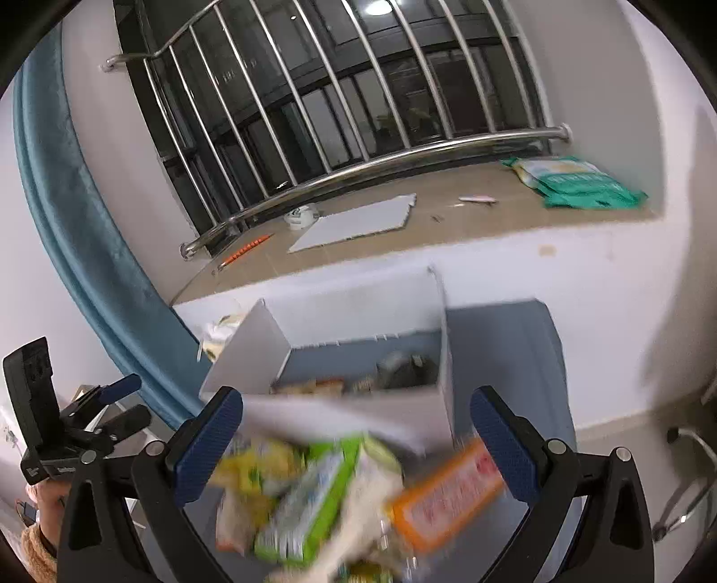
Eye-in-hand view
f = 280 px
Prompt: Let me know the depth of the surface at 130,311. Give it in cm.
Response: 54.0cm

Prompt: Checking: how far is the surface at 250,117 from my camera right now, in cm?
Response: 72.6cm

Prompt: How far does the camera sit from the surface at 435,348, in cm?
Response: 38.7cm

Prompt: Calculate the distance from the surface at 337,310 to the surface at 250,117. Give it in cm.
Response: 79.2cm

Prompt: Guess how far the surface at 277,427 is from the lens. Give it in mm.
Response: 295mm

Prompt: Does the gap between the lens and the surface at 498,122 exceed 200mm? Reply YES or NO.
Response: YES

